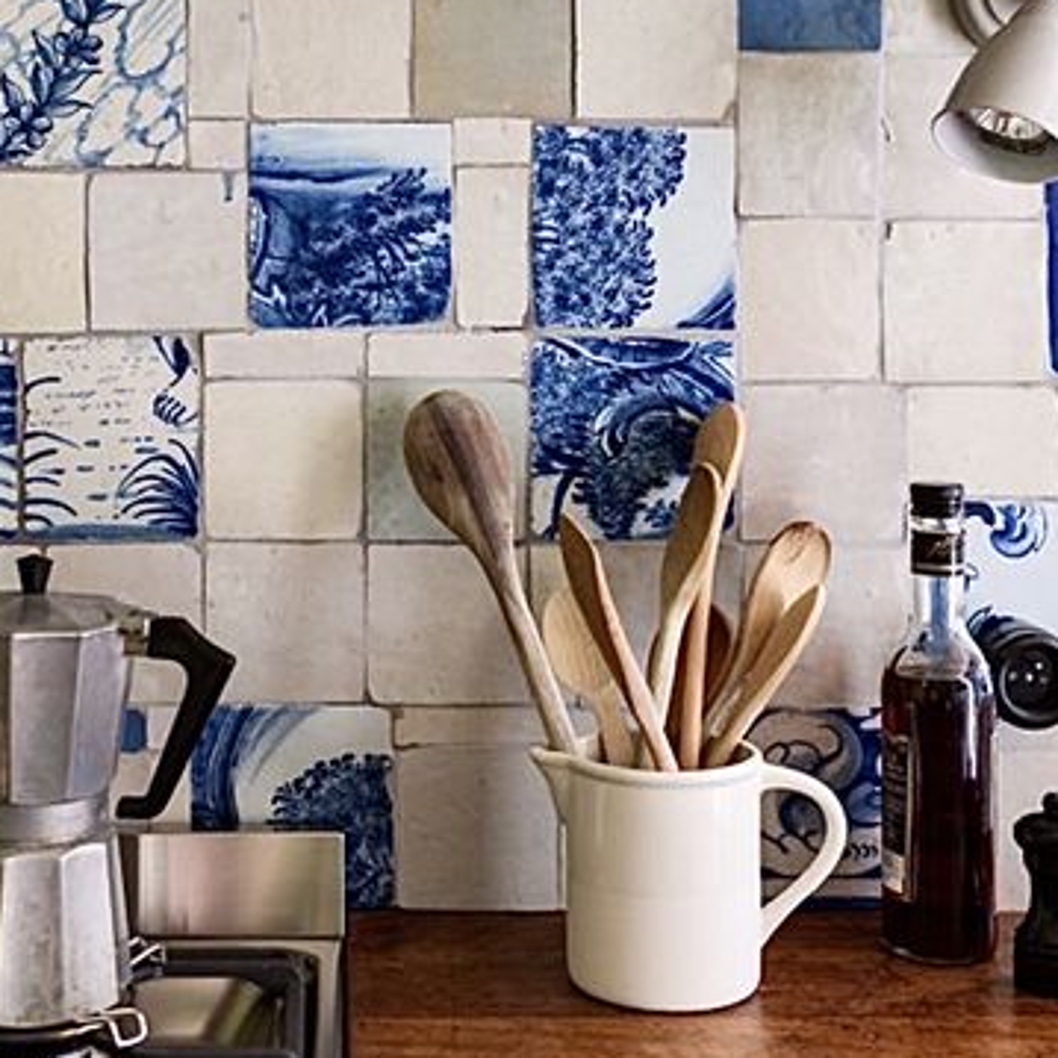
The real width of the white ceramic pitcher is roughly 0.15 metres.
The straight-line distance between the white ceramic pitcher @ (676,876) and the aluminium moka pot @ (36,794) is 0.34 metres.
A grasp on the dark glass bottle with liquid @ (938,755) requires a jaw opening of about 0.06 metres.
